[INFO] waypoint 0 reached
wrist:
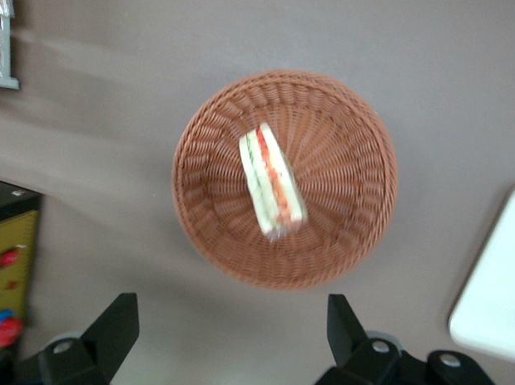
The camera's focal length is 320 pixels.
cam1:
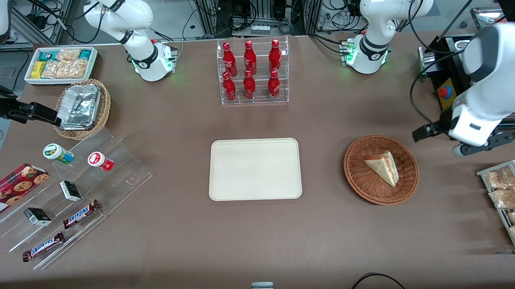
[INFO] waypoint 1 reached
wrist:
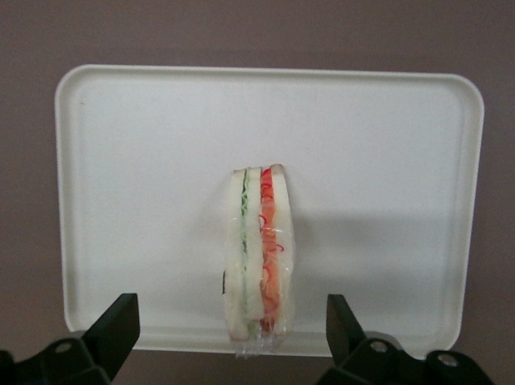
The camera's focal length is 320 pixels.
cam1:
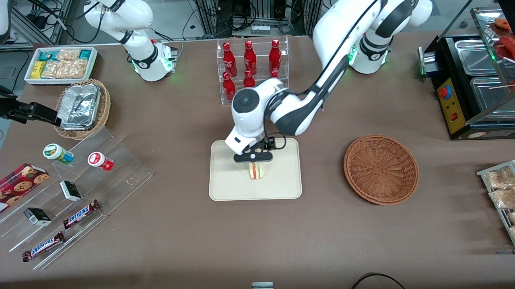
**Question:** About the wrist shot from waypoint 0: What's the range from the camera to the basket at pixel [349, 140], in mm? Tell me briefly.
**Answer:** 443 mm from the camera.

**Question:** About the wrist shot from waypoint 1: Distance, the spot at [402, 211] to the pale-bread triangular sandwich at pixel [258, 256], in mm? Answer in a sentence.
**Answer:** They're about 152 mm apart.

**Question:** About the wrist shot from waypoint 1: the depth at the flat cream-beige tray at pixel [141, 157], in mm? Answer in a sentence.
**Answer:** It's about 301 mm away.

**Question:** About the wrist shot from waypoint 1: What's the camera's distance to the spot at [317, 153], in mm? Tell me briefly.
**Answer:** Roughly 297 mm.

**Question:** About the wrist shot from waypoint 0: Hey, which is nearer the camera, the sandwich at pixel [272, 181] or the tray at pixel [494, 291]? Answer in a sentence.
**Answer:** I'd say the sandwich.

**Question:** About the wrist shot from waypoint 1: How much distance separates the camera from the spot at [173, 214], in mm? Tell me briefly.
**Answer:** Somewhere near 306 mm.

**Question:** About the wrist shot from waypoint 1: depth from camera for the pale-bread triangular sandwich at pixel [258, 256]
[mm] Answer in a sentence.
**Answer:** It's roughly 235 mm from the lens.

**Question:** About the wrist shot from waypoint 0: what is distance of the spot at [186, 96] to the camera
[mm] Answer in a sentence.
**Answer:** That's 461 mm.

